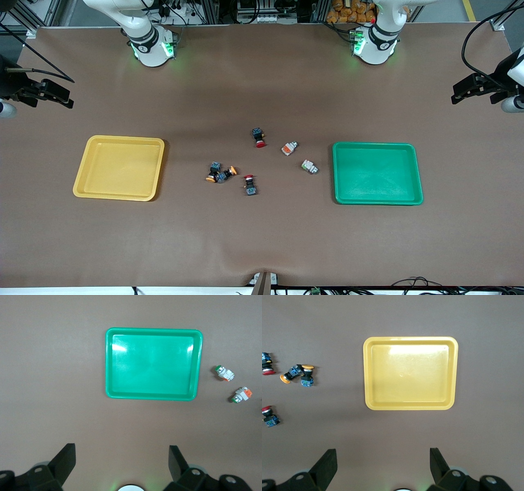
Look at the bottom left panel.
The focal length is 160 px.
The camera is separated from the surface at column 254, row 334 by 55.4cm.
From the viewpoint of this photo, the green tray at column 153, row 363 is 58.6cm away.
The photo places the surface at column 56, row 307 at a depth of 55.3cm.
